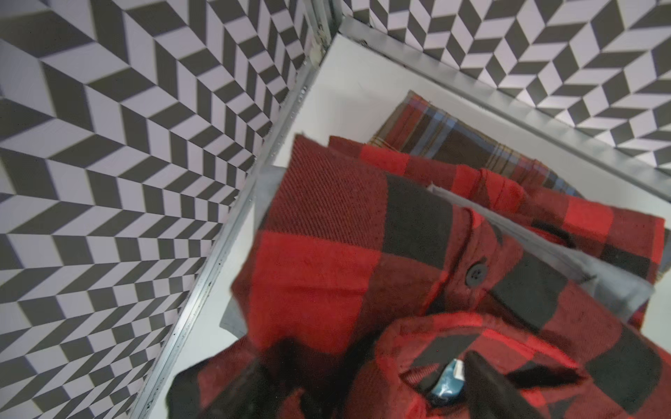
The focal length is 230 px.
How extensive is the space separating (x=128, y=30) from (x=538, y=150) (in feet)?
1.31

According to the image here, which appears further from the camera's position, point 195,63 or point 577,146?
point 577,146

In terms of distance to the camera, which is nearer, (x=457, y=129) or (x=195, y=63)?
(x=195, y=63)

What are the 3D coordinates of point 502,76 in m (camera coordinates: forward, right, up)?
(0.261, 0.178, 0.144)

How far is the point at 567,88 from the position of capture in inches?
9.32

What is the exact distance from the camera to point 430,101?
285mm

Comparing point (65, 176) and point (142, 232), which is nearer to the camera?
point (65, 176)

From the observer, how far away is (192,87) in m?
0.22

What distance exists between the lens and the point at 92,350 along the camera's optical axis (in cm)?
26.5

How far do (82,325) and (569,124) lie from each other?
1.843 feet

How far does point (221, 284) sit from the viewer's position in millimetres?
344

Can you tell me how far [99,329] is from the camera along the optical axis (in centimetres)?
25.9

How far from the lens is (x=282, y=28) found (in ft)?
0.90

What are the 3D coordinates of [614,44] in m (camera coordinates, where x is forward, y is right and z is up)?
(0.187, 0.218, 0.128)

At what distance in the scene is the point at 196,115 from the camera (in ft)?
0.78

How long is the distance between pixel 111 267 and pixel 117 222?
0.05 meters

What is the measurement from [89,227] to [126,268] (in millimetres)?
70
